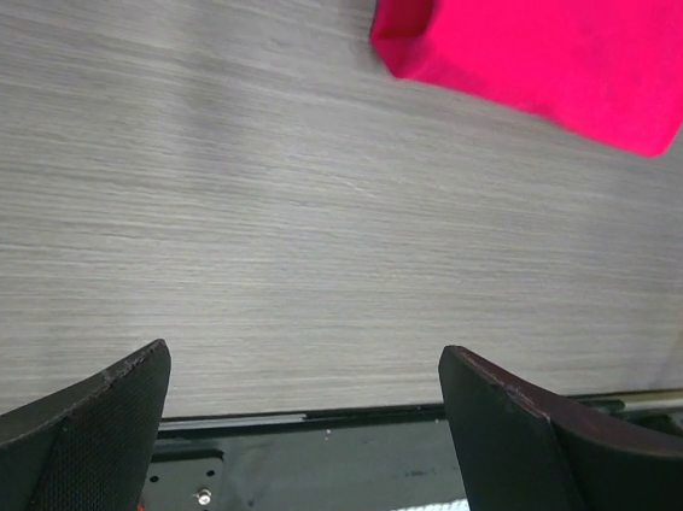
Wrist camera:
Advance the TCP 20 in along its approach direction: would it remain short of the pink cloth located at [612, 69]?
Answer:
No
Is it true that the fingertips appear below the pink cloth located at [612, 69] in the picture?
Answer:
Yes
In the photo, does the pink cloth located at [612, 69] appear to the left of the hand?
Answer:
No
